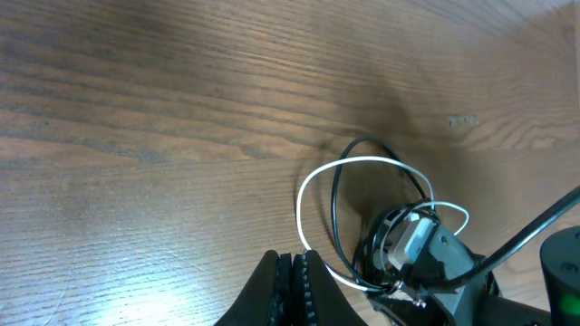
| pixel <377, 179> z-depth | 33 cm |
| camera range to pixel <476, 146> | 45 cm |
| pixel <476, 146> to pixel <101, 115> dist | 48 cm |
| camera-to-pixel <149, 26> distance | 22 cm |
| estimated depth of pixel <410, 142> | 37 cm |
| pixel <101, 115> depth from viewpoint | 20 cm |
